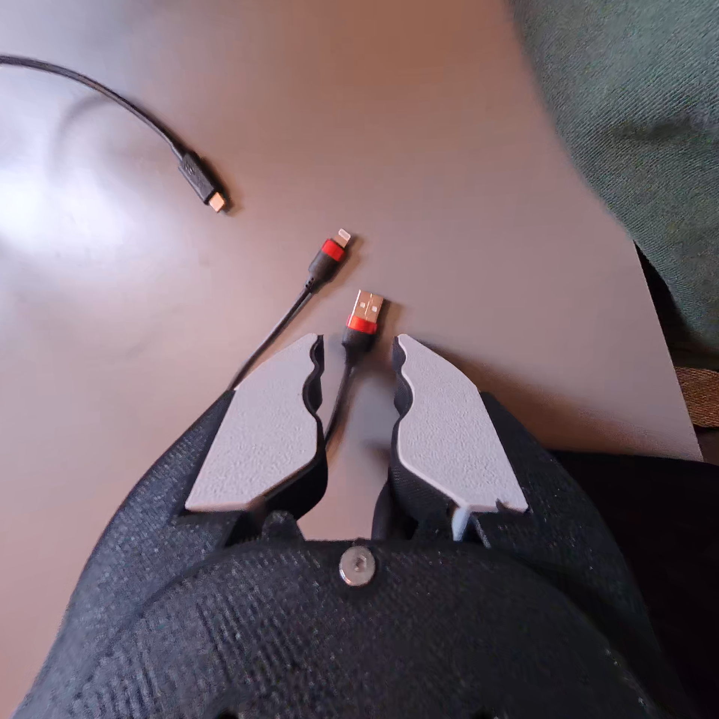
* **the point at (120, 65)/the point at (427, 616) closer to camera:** point at (427, 616)
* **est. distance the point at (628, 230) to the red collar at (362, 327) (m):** 0.118
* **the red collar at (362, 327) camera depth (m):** 0.143
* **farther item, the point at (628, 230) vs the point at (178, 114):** point at (178, 114)
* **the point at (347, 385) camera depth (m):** 0.155
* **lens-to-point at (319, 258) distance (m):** 0.143
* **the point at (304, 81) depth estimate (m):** 0.139
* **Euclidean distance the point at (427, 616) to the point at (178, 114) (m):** 0.217
